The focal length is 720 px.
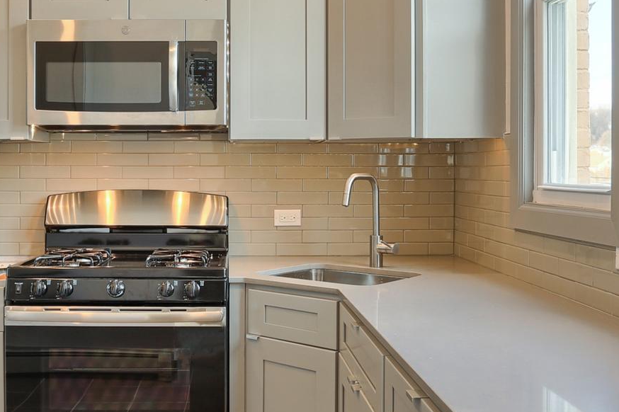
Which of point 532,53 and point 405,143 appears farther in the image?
point 405,143

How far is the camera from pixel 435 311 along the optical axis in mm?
1977

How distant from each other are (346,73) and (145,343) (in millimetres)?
1281

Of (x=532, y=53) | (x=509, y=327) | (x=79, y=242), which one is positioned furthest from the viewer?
(x=79, y=242)

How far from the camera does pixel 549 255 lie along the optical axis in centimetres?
232

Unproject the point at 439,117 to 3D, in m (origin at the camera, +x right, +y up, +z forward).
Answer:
(0.47, 0.33, 2.68)

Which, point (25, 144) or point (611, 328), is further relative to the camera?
point (25, 144)

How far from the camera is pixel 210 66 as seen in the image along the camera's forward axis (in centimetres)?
277

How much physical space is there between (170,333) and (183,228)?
0.66 metres

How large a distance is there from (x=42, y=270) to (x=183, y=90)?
0.86 m

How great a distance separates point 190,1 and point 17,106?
82 centimetres

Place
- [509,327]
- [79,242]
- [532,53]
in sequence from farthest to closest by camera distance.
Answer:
[79,242], [532,53], [509,327]

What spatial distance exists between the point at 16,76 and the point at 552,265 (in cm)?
210

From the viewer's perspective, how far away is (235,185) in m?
3.19

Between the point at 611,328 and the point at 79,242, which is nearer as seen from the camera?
the point at 611,328

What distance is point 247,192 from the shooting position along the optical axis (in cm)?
320

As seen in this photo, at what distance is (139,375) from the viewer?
2.57 meters

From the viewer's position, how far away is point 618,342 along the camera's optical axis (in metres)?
1.67

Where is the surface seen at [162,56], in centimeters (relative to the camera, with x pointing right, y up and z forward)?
(-58, 59, 276)

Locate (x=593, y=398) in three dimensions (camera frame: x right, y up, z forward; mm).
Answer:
(463, -314, 1253)

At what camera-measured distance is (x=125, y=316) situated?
255 centimetres

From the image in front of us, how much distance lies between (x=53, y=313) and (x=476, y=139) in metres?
1.72

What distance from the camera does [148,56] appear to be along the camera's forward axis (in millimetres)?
2756
